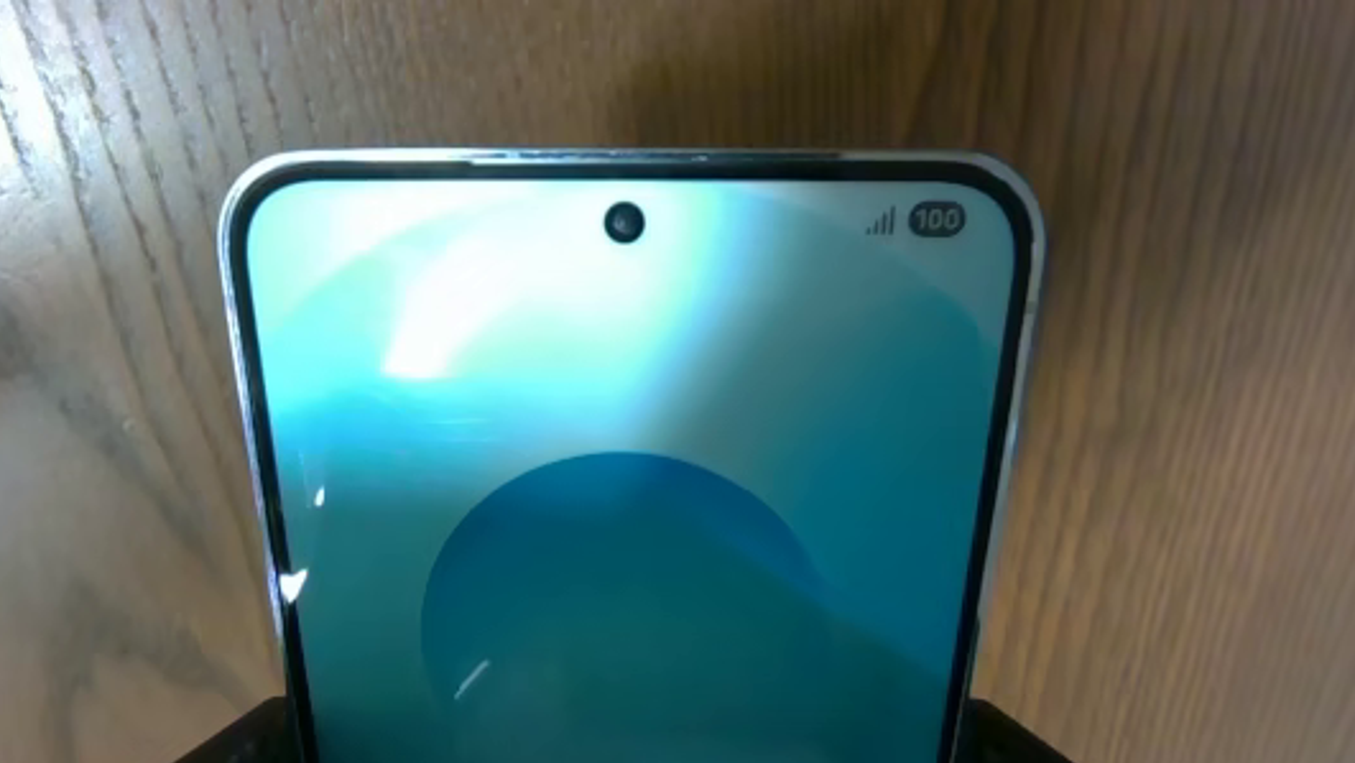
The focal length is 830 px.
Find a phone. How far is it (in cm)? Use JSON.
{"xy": [629, 373], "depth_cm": 7.4}
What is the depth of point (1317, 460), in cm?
26.3
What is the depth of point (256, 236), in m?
0.07
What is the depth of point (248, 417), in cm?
7.8
